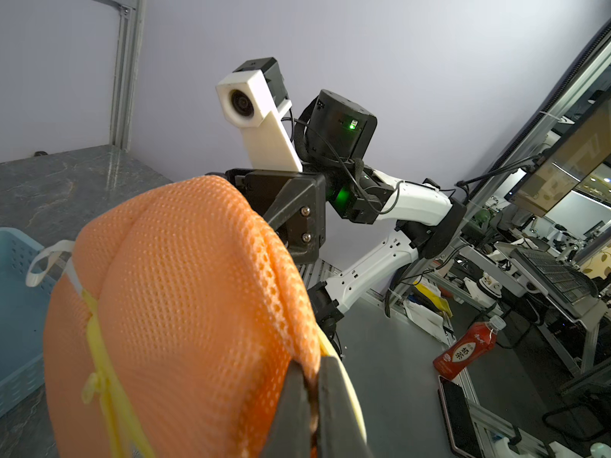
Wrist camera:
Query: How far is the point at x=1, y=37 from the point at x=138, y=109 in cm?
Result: 30.2 cm
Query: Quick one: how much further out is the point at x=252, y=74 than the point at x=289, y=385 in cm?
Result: 9.7 cm
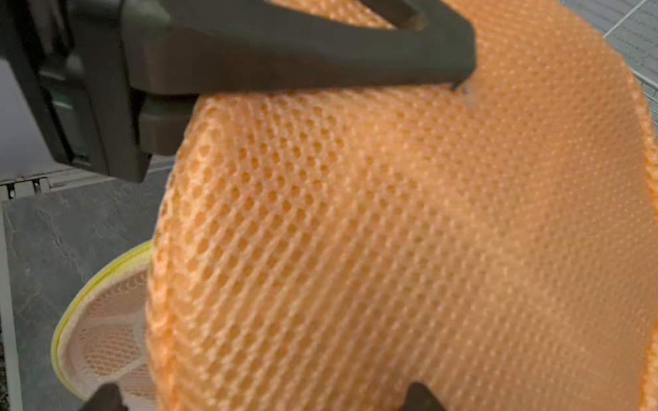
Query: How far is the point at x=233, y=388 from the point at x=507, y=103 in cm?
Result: 10.3 cm
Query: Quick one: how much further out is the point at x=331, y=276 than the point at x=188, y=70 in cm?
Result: 2.1 cm
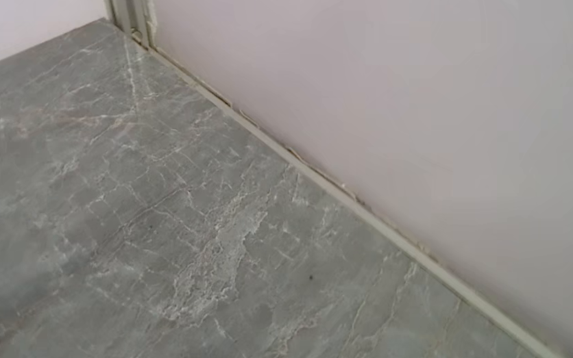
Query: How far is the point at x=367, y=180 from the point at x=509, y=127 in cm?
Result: 10.7 cm
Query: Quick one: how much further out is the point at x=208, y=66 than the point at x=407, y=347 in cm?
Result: 16.0 cm
